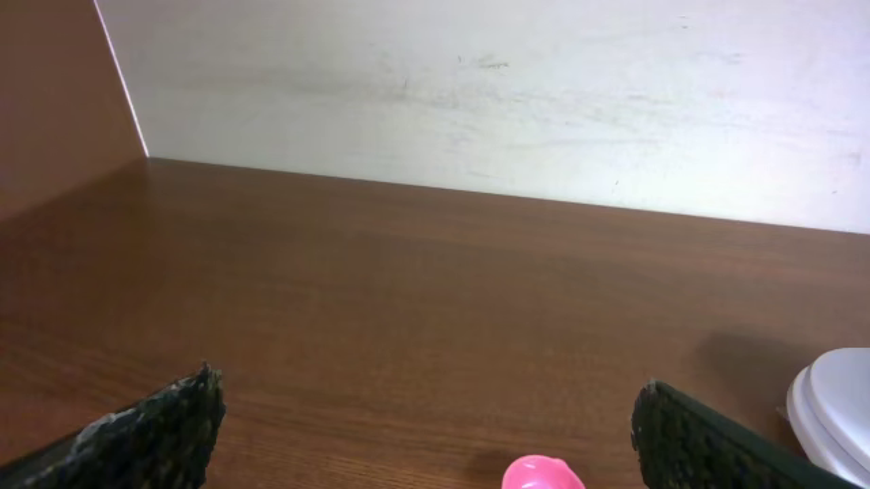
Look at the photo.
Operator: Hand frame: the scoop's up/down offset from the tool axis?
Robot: down: 144 mm
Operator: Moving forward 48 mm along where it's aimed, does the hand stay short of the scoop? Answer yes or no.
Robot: yes
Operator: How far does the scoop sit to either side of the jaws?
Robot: right: 63 mm
